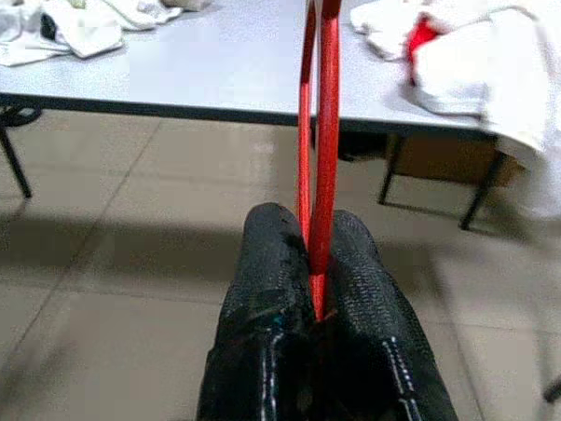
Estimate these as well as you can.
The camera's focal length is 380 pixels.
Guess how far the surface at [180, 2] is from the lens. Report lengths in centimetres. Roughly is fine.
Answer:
~65 cm
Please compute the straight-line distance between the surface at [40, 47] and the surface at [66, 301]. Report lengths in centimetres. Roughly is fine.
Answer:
~76 cm
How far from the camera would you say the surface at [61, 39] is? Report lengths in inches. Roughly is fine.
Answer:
~19 in
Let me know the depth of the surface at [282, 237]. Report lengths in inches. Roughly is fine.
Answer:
~3 in
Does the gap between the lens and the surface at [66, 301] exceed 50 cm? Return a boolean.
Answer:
true
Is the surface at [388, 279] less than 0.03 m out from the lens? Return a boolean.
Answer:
false
